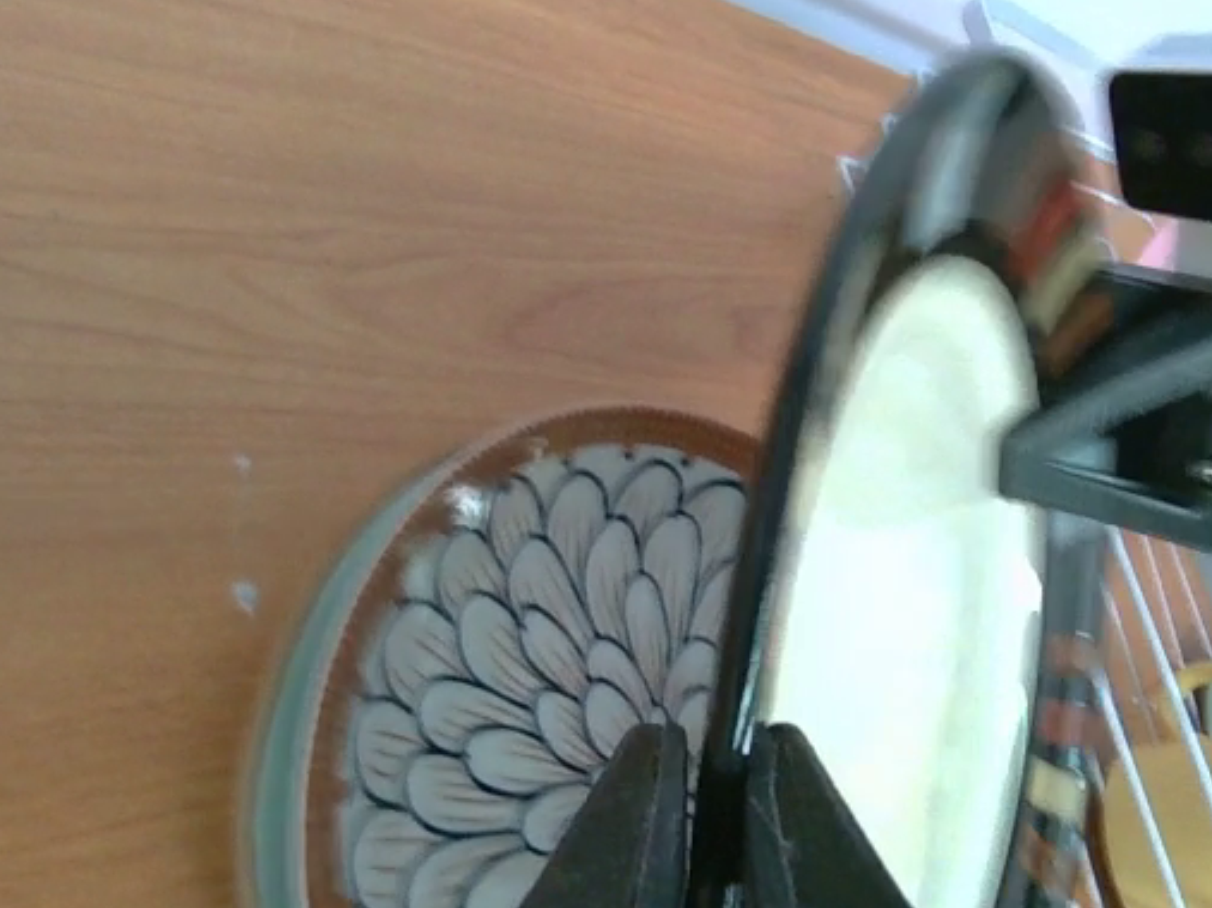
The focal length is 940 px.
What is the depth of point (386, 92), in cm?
31.5
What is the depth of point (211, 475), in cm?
23.1
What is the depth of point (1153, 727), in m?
0.45
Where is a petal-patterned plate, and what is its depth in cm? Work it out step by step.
Position in the image: (523, 612)
Edges: (244, 907), (745, 436)
Size in pixels = √((745 − 244)² + (907 − 436)²) = 688 px
Real size ≈ 17.4 cm
Distance = focal length × real size ÷ size in pixels = 940 × 17.4 ÷ 688 = 23.8 cm
